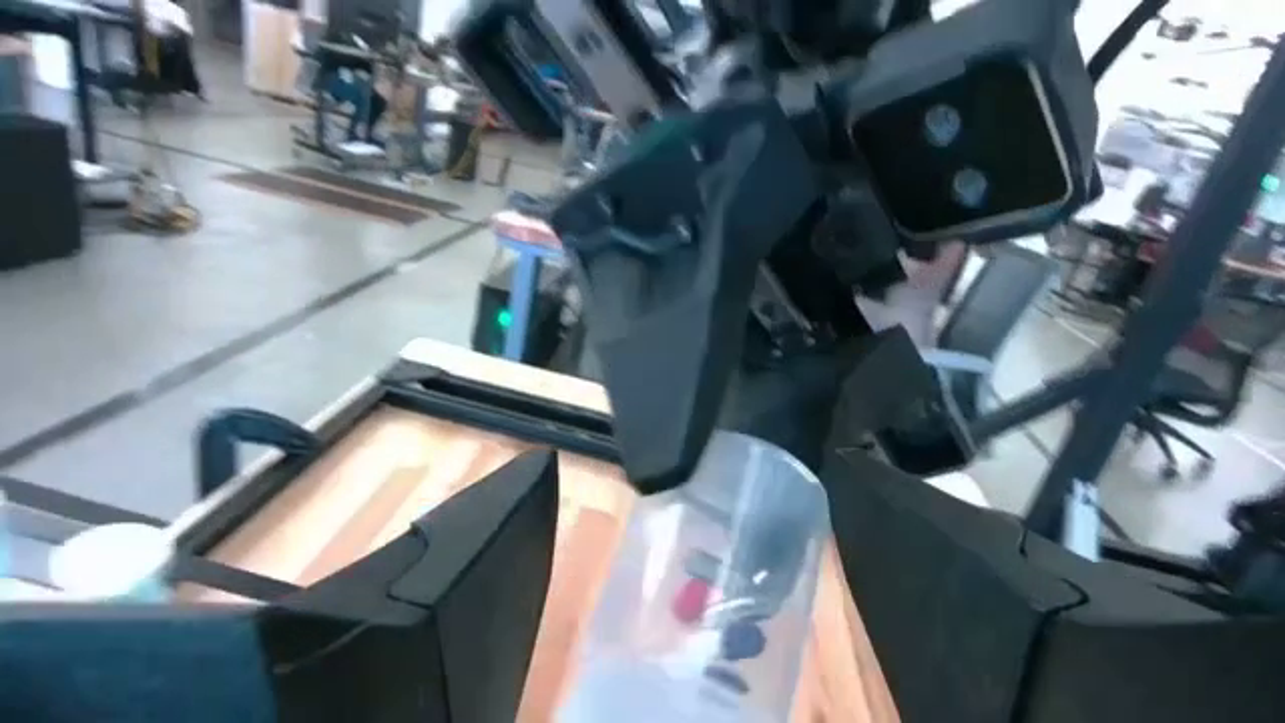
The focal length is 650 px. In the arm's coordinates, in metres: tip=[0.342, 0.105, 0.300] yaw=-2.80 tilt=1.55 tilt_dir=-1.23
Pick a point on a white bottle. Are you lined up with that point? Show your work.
White bottle: pixel (703, 613)
Where the gripper would land if lowered vertically: (695, 520)
Gap right in the picture: about 0.002 m
Gap up in the picture: about -0.011 m
Picture right, in the arm's axes = (cos(yaw), sin(yaw)) = (cos(-2.80), sin(-2.80)) = (-0.942, -0.335)
Picture up, in the arm's axes = (-sin(yaw), cos(yaw)) = (0.335, -0.942)
Move = gap right * picture right + gap up * picture up = 0.002 * (-0.942, -0.335) + (-0.011) * (0.335, -0.942) = (-0.006, 0.010) m
Target = tip + move = (0.342, 0.105) + (-0.006, 0.010) = (0.336, 0.115) m
Length of the move = sqrt((-0.006)^2 + 0.010^2) = 0.012 m
Lined up (within 0.02 m)? 0.012 < 0.02, so yes
